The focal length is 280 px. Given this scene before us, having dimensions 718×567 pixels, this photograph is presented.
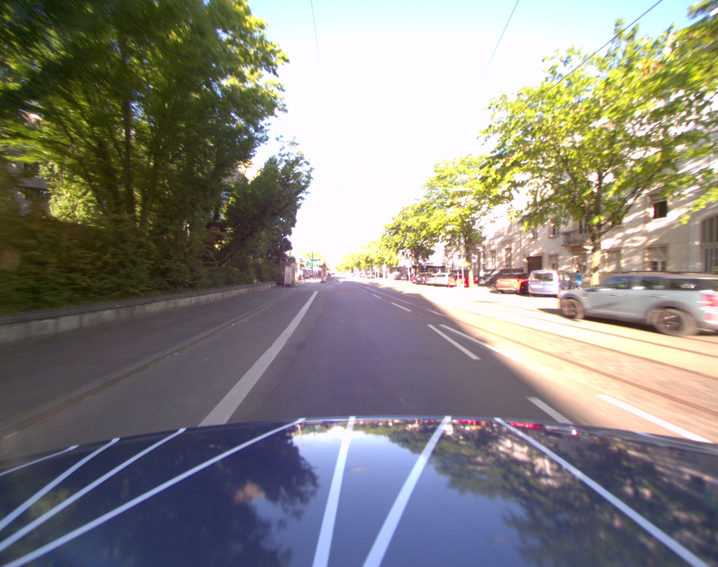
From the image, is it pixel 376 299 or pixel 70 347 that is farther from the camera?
pixel 376 299

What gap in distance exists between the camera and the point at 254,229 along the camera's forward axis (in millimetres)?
14636

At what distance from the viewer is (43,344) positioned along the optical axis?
225 inches

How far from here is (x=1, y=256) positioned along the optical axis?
6380mm

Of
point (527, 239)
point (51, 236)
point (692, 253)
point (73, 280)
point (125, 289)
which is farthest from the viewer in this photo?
point (527, 239)

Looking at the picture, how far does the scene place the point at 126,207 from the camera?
9283 mm

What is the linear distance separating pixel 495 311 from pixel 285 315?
29.2ft

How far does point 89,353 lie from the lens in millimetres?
5465

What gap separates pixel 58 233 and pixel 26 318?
2698 mm

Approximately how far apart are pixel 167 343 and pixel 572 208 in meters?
22.4

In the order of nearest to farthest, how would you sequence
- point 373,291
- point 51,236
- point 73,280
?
point 51,236
point 73,280
point 373,291

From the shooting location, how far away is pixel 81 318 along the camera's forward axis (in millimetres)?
6485

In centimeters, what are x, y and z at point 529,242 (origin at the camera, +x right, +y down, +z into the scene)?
(1624, -389, 2723)

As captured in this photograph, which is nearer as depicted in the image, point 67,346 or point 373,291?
point 67,346

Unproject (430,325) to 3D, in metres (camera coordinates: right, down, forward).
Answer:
(2.15, 1.27, 8.66)

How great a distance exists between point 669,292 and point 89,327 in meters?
14.3

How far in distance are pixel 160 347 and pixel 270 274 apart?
19245 mm

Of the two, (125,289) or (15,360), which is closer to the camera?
(15,360)

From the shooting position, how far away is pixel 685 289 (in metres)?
7.14

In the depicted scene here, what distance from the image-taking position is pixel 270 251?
26311 mm

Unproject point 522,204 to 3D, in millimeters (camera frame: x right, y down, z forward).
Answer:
(16160, -7924, 28267)

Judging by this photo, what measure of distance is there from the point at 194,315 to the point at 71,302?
3.40 metres

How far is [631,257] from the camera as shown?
1816 cm
